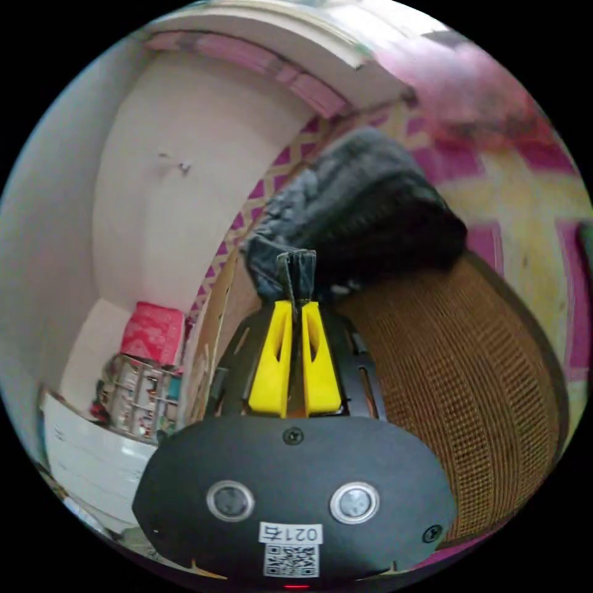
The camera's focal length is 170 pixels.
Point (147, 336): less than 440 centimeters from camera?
Yes.

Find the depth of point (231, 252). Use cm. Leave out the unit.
209.9

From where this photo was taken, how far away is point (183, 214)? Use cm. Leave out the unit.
163.3

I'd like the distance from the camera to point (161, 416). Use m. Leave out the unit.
2.041

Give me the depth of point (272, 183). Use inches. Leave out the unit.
60.8

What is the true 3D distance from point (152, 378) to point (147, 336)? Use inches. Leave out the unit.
29.6

